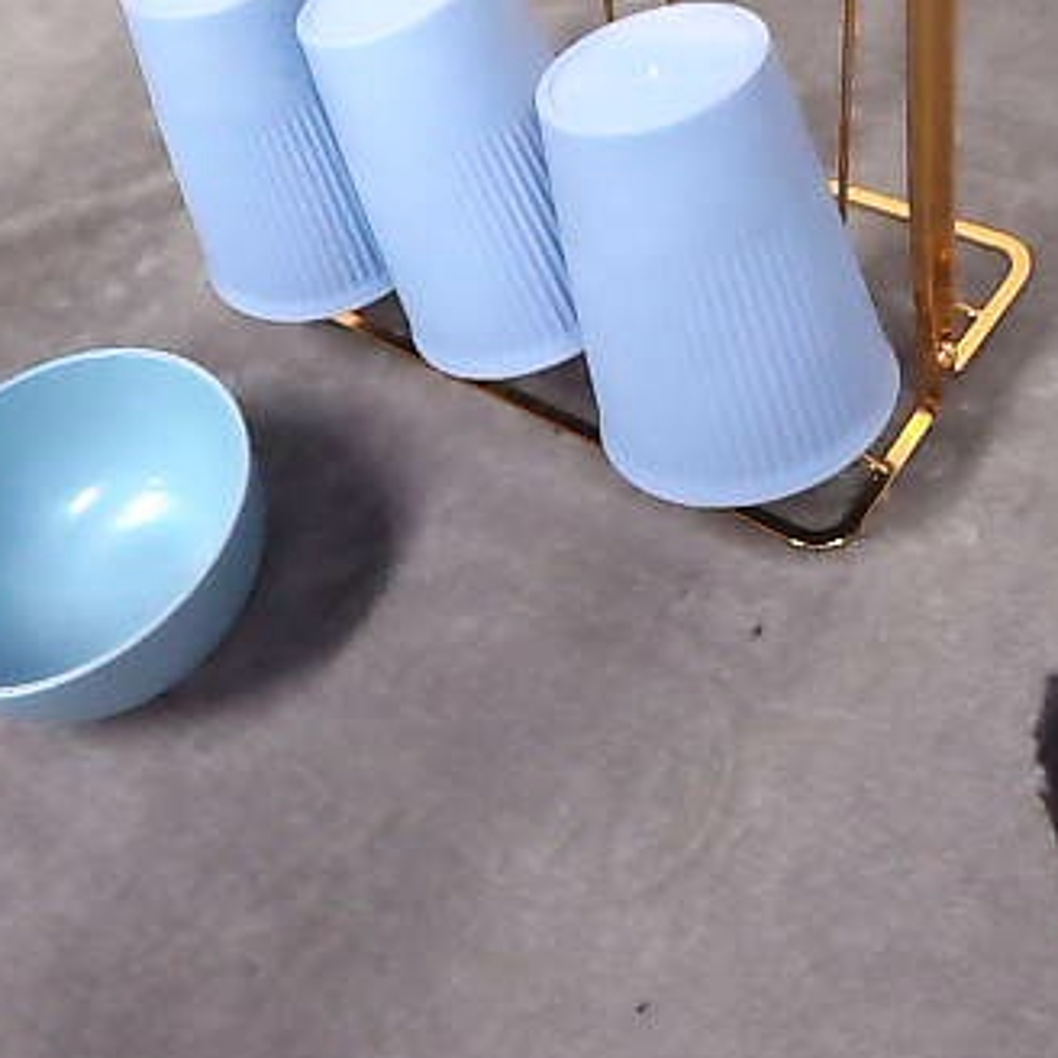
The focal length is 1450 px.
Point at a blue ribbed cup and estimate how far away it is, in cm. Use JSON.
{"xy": [746, 369], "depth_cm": 34.6}
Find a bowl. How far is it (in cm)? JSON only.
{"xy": [66, 543], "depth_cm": 46.4}
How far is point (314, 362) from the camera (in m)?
0.51
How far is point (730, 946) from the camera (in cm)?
34.7
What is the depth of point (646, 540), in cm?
42.5
